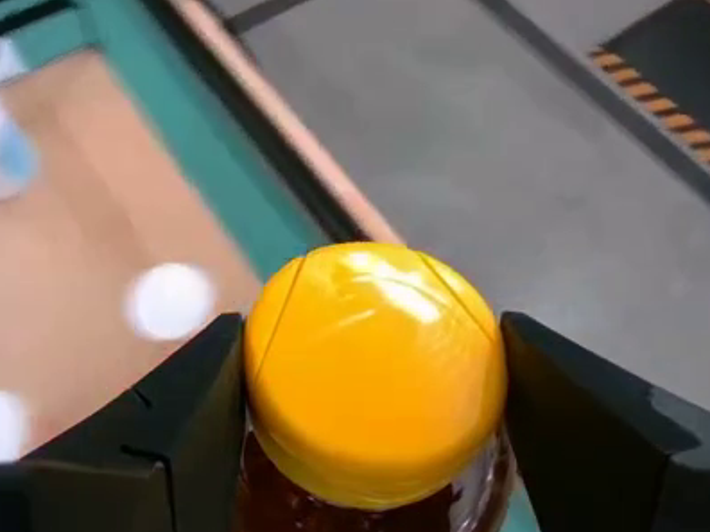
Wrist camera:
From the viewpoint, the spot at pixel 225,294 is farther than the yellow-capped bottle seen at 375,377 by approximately 0.16 m.
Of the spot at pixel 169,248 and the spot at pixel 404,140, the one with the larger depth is the spot at pixel 404,140.
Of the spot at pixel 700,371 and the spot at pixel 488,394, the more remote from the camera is the spot at pixel 700,371.
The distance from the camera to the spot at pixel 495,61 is 1.61 m.
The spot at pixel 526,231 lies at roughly 1.40 m from the camera.
